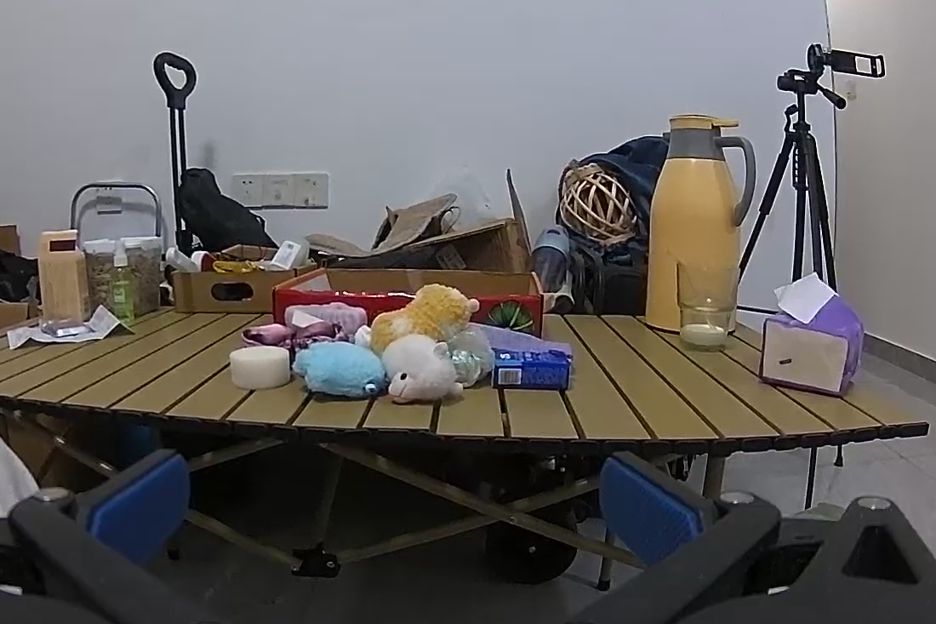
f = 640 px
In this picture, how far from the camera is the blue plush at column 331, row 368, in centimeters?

Roughly 57.0 cm from the viewpoint.

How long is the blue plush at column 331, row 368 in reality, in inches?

It comes to about 3.3 in.

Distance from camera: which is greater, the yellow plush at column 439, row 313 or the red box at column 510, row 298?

the red box

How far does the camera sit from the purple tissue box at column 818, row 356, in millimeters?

534 mm.

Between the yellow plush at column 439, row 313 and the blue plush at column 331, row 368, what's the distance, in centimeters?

~11.6 cm

